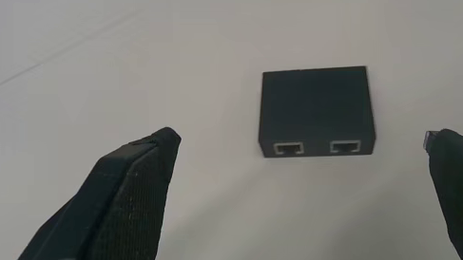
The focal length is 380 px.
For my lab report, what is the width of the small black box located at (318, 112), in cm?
Somewhere near 5.2 cm.
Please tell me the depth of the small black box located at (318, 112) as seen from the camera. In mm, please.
I'd say 174 mm.
